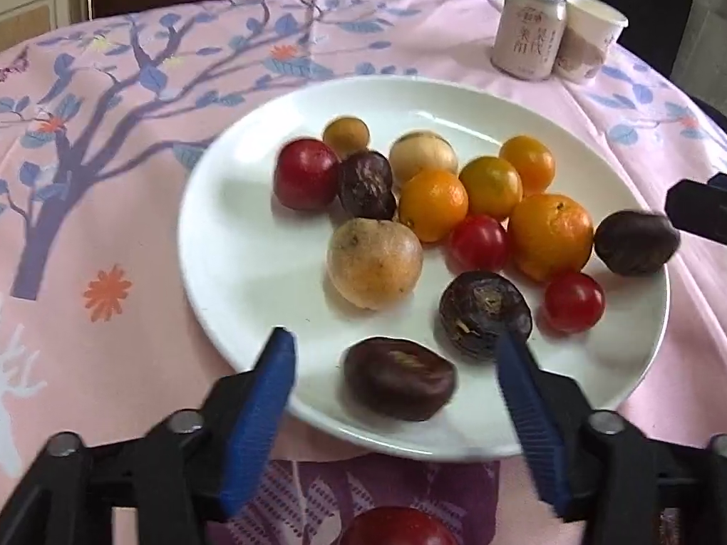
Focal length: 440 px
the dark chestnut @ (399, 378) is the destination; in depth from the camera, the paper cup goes closer
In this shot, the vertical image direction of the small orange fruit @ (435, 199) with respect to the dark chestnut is up.
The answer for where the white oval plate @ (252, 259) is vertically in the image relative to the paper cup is down.
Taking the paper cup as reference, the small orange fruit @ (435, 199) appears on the left side in the photo.
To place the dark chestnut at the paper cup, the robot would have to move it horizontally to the right in the image.
